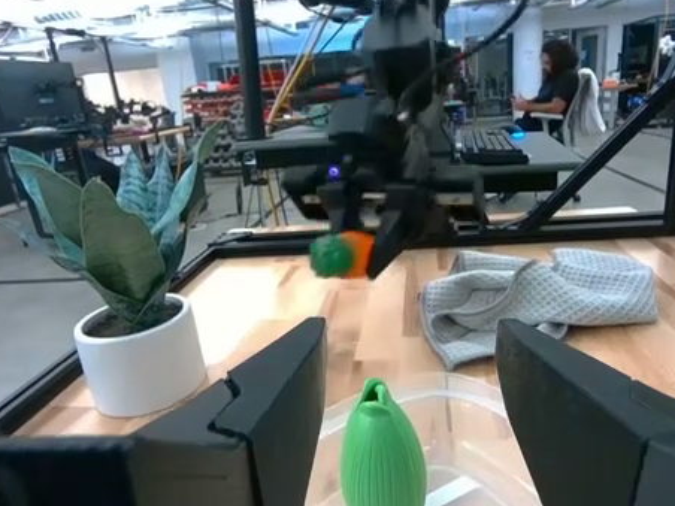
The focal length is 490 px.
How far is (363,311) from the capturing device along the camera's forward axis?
0.63m

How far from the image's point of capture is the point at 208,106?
4.89m

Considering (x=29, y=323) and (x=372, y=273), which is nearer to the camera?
(x=372, y=273)

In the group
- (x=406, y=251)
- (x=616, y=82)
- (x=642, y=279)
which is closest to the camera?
(x=642, y=279)

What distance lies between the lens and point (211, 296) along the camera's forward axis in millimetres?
729

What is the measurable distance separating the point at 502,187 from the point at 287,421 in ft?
3.68

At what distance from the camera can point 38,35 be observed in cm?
490.0

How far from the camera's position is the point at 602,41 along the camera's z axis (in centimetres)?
435.3

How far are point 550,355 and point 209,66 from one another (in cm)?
556.7

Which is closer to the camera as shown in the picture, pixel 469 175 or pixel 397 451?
pixel 397 451

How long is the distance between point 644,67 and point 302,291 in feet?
16.50

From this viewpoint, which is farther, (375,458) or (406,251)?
(406,251)

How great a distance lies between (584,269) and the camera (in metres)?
0.58

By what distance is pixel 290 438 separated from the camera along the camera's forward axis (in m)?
0.08

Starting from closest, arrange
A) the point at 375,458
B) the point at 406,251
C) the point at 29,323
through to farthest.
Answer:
1. the point at 375,458
2. the point at 406,251
3. the point at 29,323

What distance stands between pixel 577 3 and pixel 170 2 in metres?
3.92

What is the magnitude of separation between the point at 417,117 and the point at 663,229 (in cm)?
59.6

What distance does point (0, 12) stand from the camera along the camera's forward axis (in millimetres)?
4758

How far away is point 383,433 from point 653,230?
2.426 feet

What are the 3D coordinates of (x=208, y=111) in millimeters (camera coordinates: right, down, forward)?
(-1277, -1410, 4894)

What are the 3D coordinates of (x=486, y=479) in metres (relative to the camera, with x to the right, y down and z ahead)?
(0.101, 0.154, 0.319)

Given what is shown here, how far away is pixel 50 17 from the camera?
4.86 meters

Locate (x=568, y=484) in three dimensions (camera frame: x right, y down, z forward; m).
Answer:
(0.036, 0.037, 0.073)
